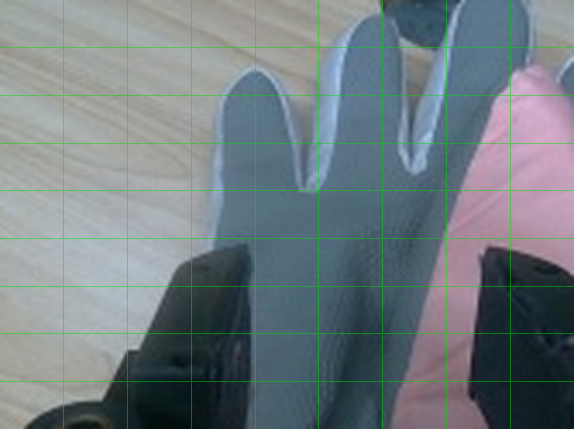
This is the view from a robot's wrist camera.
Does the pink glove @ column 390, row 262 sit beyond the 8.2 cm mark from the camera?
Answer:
Yes.
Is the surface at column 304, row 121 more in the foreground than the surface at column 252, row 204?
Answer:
No.
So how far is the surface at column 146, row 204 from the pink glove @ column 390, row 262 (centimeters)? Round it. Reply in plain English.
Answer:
Just about 9 cm.
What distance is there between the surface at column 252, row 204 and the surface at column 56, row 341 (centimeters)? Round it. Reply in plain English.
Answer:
Approximately 7 cm.
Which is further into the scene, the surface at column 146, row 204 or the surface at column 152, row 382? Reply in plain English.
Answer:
The surface at column 146, row 204.
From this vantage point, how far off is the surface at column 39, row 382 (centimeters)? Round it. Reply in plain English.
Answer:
I'd estimate 19 cm.
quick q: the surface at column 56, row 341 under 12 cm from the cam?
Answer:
No.
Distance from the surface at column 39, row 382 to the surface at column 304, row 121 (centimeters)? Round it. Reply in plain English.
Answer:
I get 11 cm.
